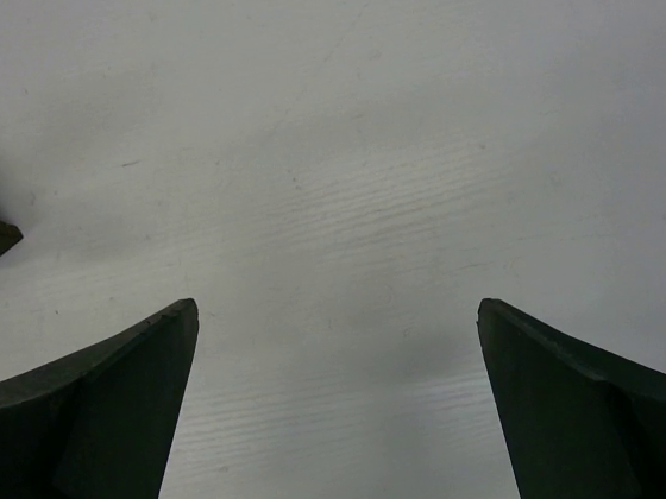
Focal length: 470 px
the point at x=133, y=419 depth from viewpoint	10.5 cm
which nearer the point at x=619, y=364 vs the point at x=269, y=377	the point at x=619, y=364
distance between the point at x=619, y=364 and the point at x=220, y=232	19.5 cm
measured depth of the point at x=400, y=131	23.5 cm
the point at x=156, y=482 distance from viewpoint	11.8 cm
